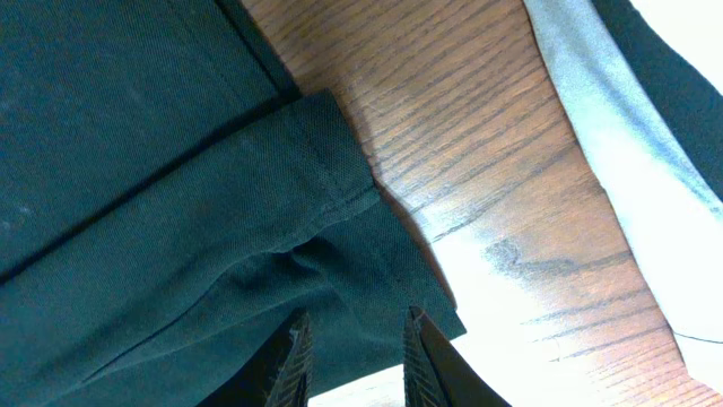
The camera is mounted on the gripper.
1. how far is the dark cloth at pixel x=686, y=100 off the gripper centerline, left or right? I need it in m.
0.107 m right
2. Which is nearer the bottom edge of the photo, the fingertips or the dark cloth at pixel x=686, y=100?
The fingertips
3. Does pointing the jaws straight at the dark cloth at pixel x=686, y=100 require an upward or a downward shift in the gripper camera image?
Up
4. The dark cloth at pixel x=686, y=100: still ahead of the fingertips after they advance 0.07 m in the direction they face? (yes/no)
No
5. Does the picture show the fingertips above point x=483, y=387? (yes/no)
Yes
